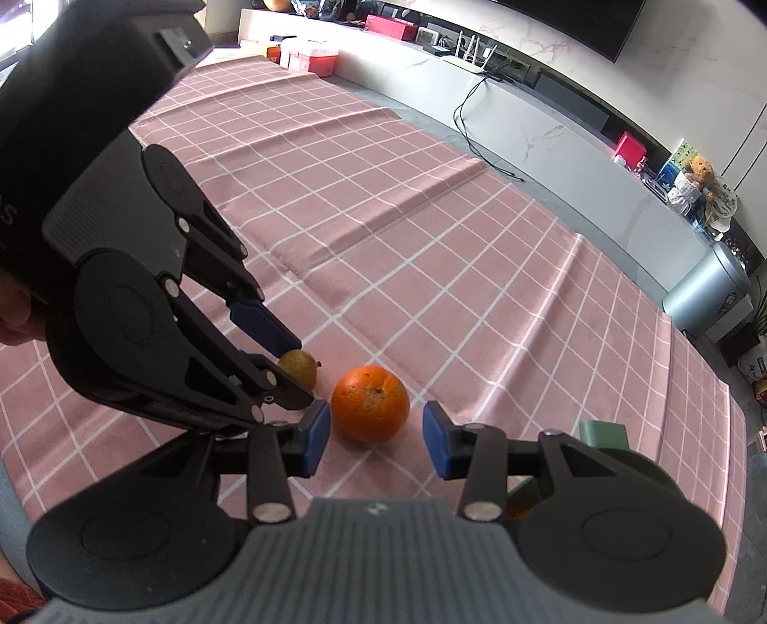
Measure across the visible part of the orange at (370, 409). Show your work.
Real size ≈ 4.4 cm
Endpoints: (365, 364), (375, 444)
Size in the image = √((375 − 365)² + (444 − 364)²) = 81 px
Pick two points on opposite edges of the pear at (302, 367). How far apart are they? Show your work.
Real size ≈ 2.3 cm
Endpoints: (286, 353), (316, 379)
Size in the image = √((316 − 286)² + (379 − 353)²) = 40 px
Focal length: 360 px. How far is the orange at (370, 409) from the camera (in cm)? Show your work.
Depth = focal length × real size ÷ size in the image = 360 × 4.4 ÷ 81 = 19.6 cm
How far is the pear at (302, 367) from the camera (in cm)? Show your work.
Depth = focal length × real size ÷ size in the image = 360 × 2.3 ÷ 40 = 20.7 cm
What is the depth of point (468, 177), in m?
0.417
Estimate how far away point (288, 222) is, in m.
0.292
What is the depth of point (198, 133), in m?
0.349
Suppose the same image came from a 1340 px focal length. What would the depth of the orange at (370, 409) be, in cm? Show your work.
Depth = focal length × real size ÷ size in the image = 1340 × 4.4 ÷ 81 = 72.8 cm
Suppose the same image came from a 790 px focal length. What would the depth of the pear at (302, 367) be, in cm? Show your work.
Depth = focal length × real size ÷ size in the image = 790 × 2.3 ÷ 40 = 45.4 cm
